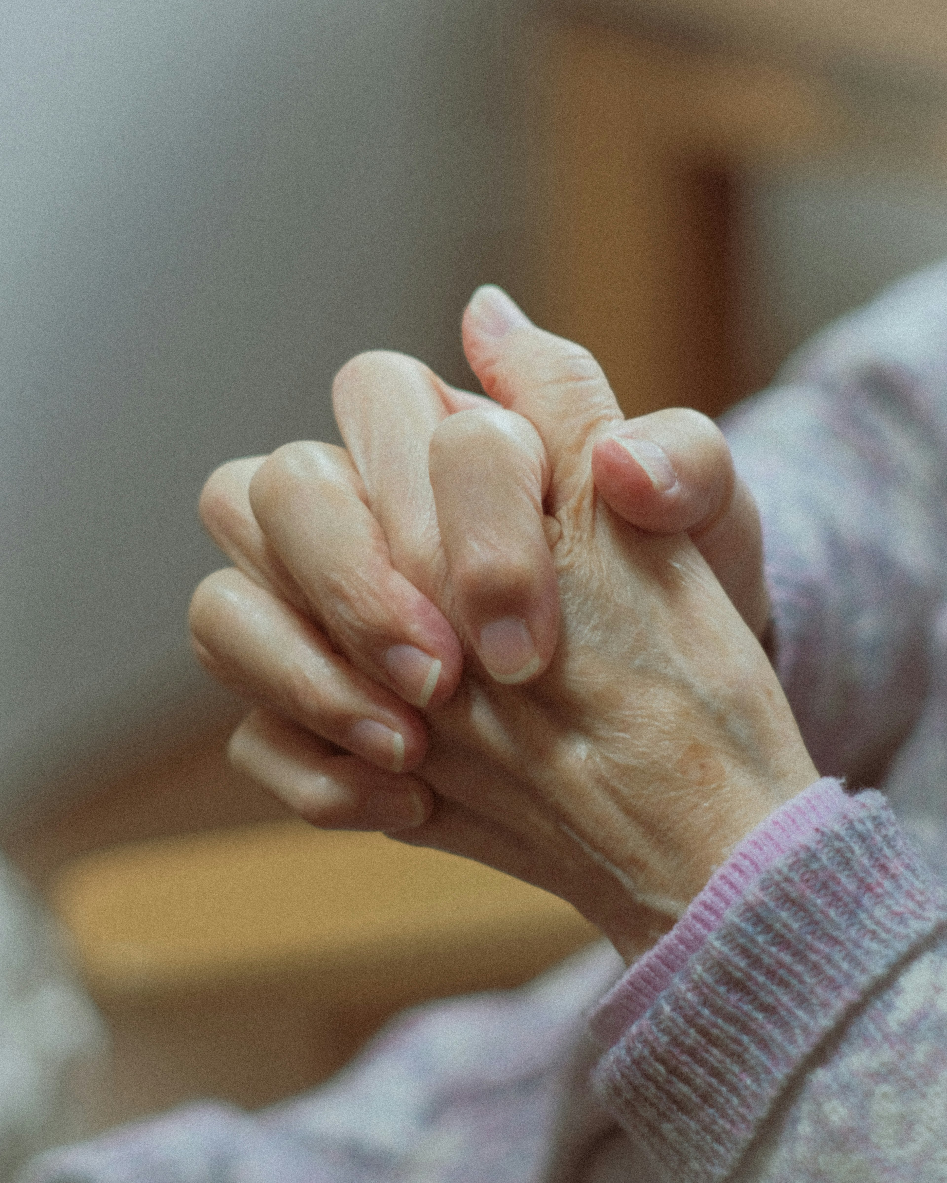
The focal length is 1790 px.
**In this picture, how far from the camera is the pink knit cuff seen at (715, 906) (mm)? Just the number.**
404

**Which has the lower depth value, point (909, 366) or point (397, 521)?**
point (397, 521)

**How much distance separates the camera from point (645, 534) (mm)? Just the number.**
450

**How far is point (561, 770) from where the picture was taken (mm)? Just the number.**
443

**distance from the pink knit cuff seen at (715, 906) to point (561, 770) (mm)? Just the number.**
58

